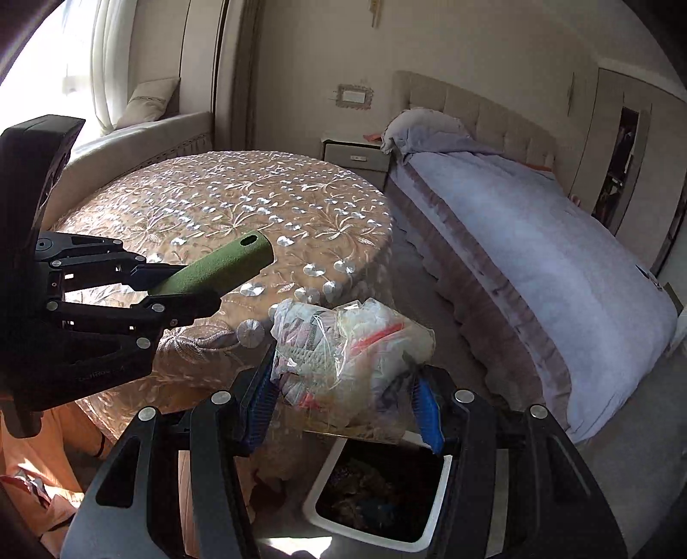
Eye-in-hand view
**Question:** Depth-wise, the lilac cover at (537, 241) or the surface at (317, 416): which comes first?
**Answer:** surface at (317, 416)

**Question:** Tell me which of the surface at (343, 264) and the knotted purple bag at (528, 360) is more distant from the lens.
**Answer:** can't see any knotted purple bag

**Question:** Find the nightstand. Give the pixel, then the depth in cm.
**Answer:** (357, 157), 159.1 cm

